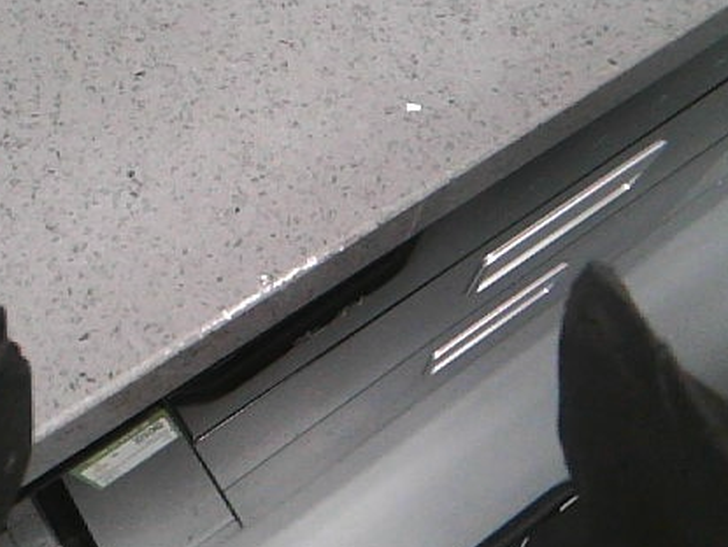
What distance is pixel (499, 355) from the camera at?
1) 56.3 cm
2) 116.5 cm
2) 116.5 cm
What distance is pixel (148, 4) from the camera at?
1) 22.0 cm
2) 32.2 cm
2) 32.2 cm
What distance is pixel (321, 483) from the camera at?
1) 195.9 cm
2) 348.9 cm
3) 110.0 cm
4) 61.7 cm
3) 110.0 cm
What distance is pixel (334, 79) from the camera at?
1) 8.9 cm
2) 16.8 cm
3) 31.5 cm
3) 31.5 cm
